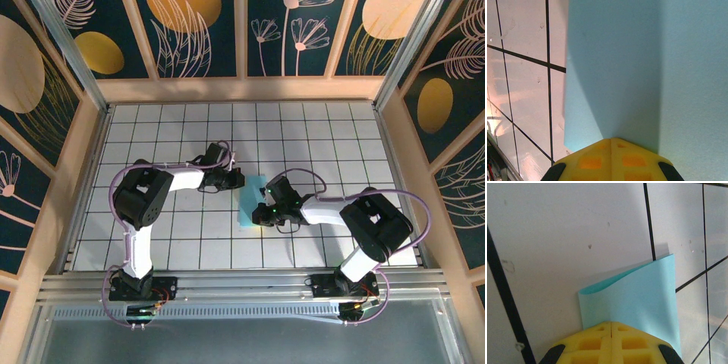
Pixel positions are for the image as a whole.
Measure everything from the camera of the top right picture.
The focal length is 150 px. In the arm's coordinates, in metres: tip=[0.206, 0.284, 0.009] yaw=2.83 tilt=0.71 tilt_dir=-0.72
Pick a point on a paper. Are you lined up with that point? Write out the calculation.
Paper: at (615, 75)
Where the gripper would land, going straight down: (613, 145)
Gap right in the picture ≈ 0.004 m
Gap up in the picture ≈ 0.045 m
Picture right, in the arm's axes = (cos(yaw), sin(yaw)) = (cos(2.83), sin(2.83)) = (-0.952, 0.307)
Picture up, in the arm's axes = (-sin(yaw), cos(yaw)) = (-0.307, -0.952)
Move = gap right × picture right + gap up × picture up = 0.004 × (-0.952, 0.307) + 0.045 × (-0.307, -0.952) = (-0.018, -0.042) m
Target = tip + move = (0.206, 0.284) + (-0.018, -0.042) = (0.188, 0.242) m
Length of the move = √((-0.018)² + (-0.042)²) = 0.046 m
Lined up (within 0.02 m)? 0.046 ≥ 0.02, so no
